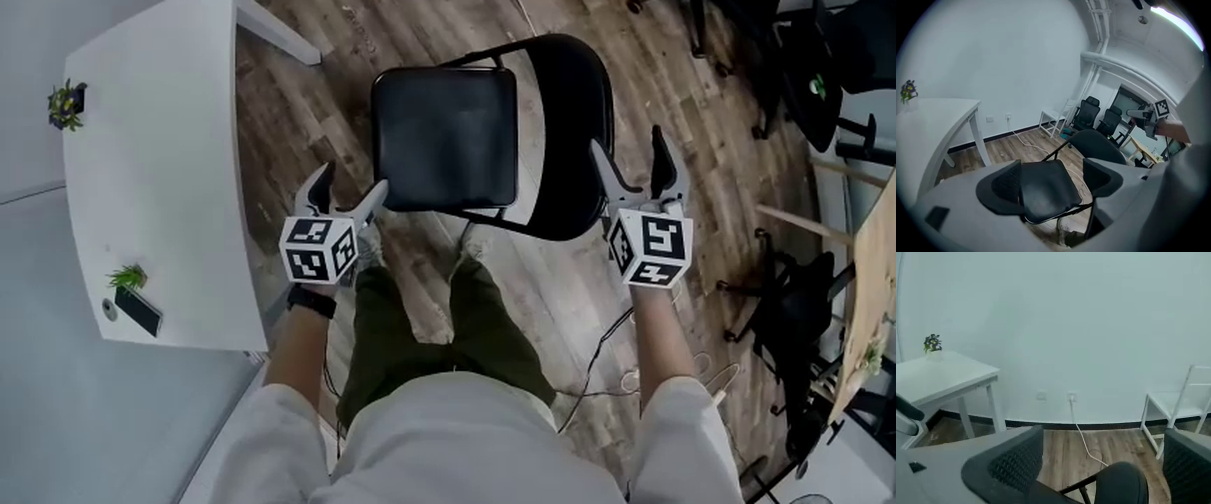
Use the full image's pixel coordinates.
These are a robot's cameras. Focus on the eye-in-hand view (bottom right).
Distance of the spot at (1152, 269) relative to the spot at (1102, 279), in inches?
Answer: Around 16.9 inches.
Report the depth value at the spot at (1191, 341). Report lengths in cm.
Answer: About 96.0 centimeters.
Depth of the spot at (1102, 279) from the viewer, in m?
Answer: Approximately 0.906 meters.
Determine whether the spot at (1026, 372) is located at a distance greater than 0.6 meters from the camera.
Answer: yes
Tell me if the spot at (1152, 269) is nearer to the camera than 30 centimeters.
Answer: no
